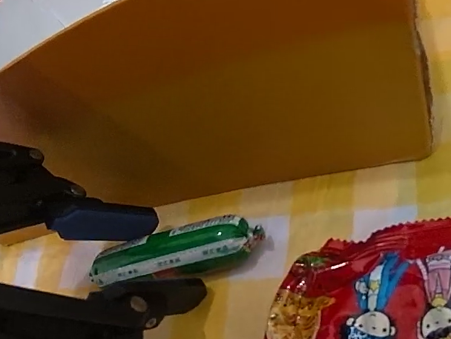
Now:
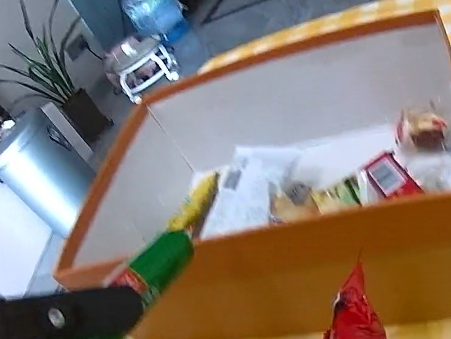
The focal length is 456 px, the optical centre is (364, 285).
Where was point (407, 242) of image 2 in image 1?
[280, 21]
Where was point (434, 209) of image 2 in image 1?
out of view
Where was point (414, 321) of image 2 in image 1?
[314, 170]
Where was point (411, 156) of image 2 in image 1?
out of view
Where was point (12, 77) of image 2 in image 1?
out of view
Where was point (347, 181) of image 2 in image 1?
out of view
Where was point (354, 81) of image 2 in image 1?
out of view
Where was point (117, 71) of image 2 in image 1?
out of view
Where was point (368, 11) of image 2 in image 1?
out of view
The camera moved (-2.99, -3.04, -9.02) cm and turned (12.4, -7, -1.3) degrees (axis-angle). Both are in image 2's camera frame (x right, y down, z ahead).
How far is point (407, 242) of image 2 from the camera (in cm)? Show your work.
Match in image 1: (280, 21)
Lens distortion: too large to triangulate
Depth ≈ 22.5 cm
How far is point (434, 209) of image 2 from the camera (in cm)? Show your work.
Match in image 1: out of view, so can't triangulate
Depth ≈ 20.6 cm
